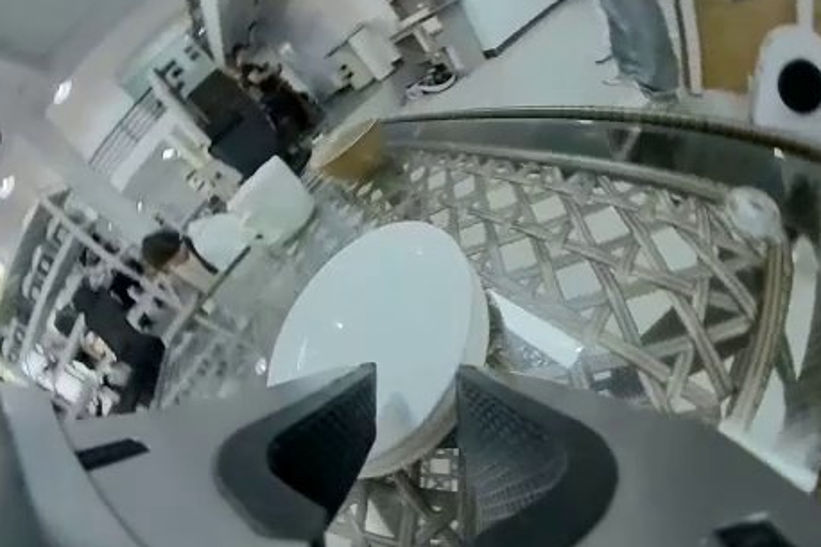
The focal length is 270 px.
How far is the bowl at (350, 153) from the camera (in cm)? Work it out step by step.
True span ~ 9.6 cm
Opposite edges: (319, 171), (385, 138)
Span in pixels = sqrt((385 - 319)**2 + (171 - 138)**2) = 74 px
Distance from the camera = focal length * true span / span in pixels = 270 * 9.6 / 74 = 35.0 cm
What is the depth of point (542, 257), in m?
0.153
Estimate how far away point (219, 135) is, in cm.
191.5
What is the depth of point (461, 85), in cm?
240.8
